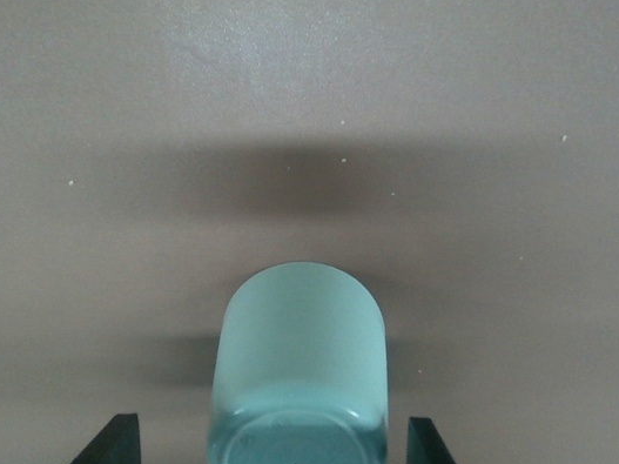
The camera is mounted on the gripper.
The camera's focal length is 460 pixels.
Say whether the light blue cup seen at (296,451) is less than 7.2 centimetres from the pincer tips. Yes
